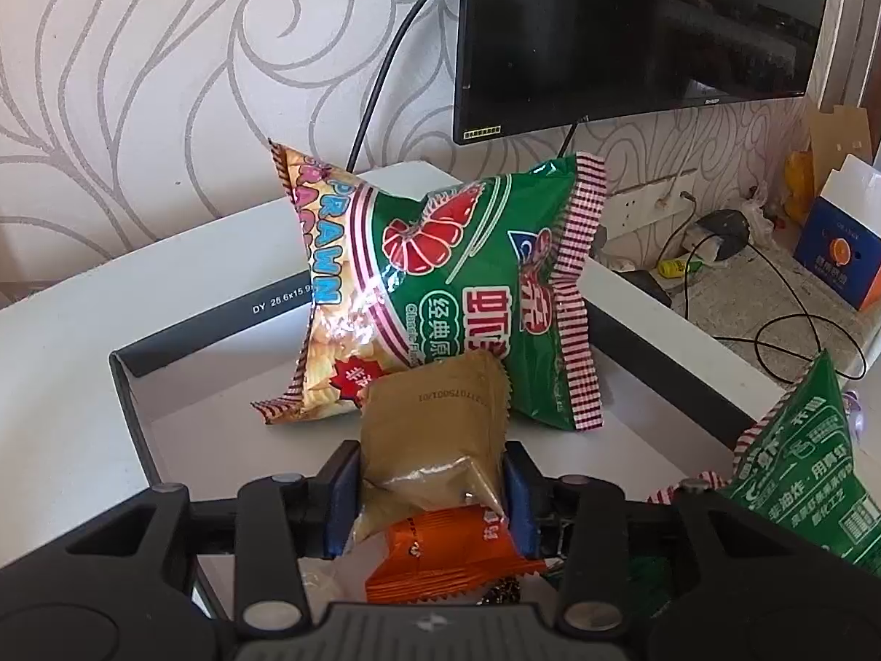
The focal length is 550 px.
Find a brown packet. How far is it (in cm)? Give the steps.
Pixel: (437, 420)
Opposite edges: (361, 446), (502, 452)
Apparent size = √((502 − 361)² + (452 − 446)²) = 141 px
True size ≈ 3.7 cm
Distance from the camera = focal length × true size ÷ apparent size = 550 × 3.7 ÷ 141 = 14.4 cm
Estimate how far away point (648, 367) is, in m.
0.196
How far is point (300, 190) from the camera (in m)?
0.182
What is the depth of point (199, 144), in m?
0.403
